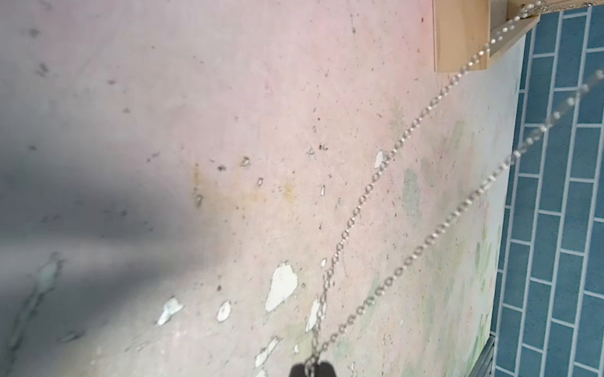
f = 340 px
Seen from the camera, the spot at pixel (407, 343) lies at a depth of 29 centimetres.
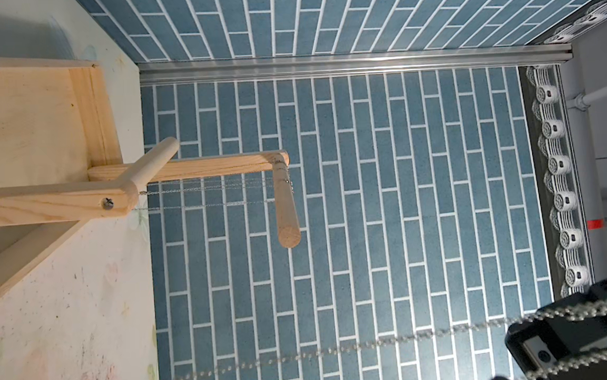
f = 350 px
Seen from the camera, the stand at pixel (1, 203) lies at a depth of 20 centimetres.
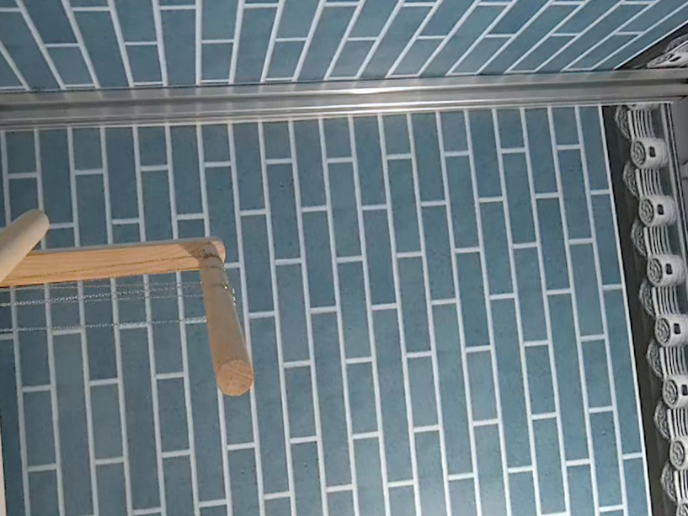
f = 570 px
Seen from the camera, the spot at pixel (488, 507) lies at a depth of 75 centimetres.
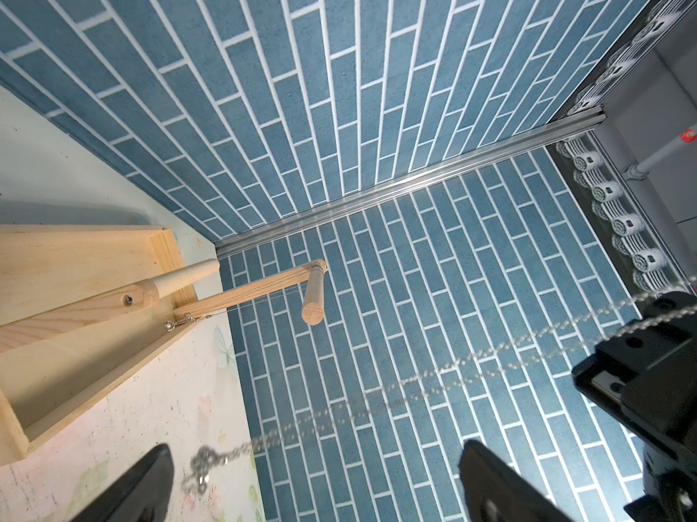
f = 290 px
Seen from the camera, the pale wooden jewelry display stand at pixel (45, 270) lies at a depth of 25 centimetres.
